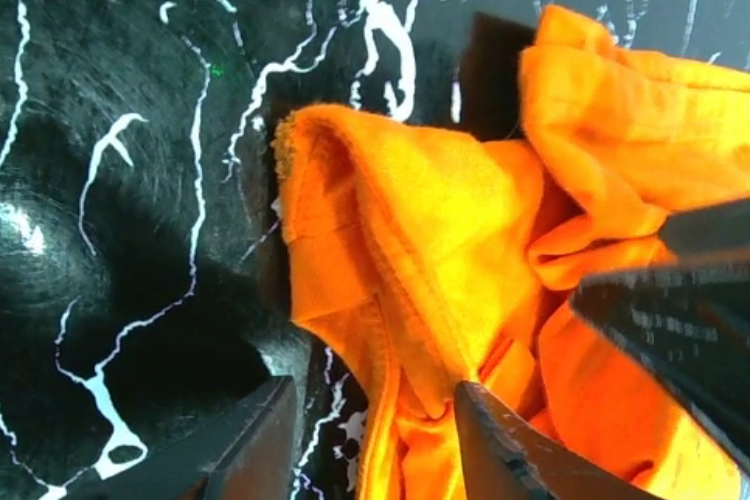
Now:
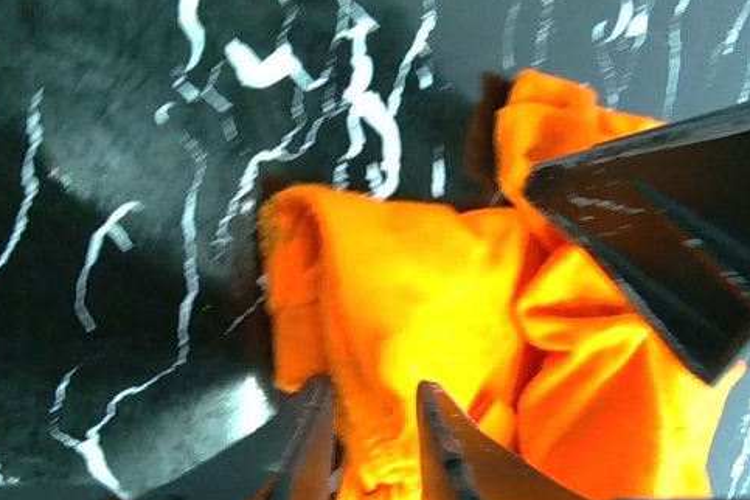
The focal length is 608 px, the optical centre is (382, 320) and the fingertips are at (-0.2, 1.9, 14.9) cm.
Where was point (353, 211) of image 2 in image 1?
[381, 134]
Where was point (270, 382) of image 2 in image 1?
[287, 318]
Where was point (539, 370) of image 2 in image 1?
[555, 311]
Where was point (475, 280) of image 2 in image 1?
[501, 212]
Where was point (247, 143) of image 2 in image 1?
[255, 53]
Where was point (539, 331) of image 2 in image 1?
[557, 272]
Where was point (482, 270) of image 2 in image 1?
[507, 203]
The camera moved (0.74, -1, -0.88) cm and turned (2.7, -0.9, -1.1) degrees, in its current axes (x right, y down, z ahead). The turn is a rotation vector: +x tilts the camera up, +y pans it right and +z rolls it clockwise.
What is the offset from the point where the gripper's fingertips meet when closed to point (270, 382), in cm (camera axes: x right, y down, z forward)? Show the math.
Same point in image 1: (287, 318)
Lens distortion: small
With the camera's turn undone = (287, 318) rotated by (-2.7, 0.9, 1.1) degrees = (296, 345)
Disparity in y = 345 - 382 = -37 px
Pixels from centre = 345 - 320 = 25 px
Depth = (focal length * move down - pixels from centre * move ahead) / disparity = (608 * (-1) - 25 * (-0.88)) / (-37) = (-608 - (-22)) / (-37) = -586 / (-37) = 15.8 cm
Right of the camera = (x - centre x) * depth / focal length = (270 - 382) * 15.8 / 608 = -2.9 cm
Down from the camera = (y - centre y) * depth / focal length = (382 - 320) * 15.8 / 608 = 1.6 cm
From the fingertips = (right, down, depth) - fingertips = (-2.9, 1.6, 15.8) - (-0.2, 1.9, 14.9) = (-2.7, -0.3, 0.9) cm
Between the fingers? maybe
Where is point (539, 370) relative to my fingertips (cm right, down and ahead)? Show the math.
Same point in image 1: (555, 311)
Lens distortion: small
With the camera's turn undone = (555, 311) rotated by (-2.7, 0.9, 1.1) degrees = (565, 343)
Disparity in y = 343 - 370 = -27 px
Pixels from centre = 343 - 320 = 23 px
Depth = (focal length * move down - pixels from centre * move ahead) / disparity = (608 * (-1) - 23 * (-0.88)) / (-27) = (-608 - (-20.24)) / (-27) = -587.76 / (-27) = 21.8 cm
Right of the camera = (x - centre x) * depth / focal length = (539 - 382) * 21.8 / 608 = 5.6 cm
Down from the camera = (y - centre y) * depth / focal length = (370 - 320) * 21.8 / 608 = 1.8 cm
From the fingertips = (right, down, depth) - fingertips = (5.6, 1.8, 21.8) - (-0.2, 1.9, 14.9) = (5.8, -0.1, 6.9) cm
Between the fingers? no
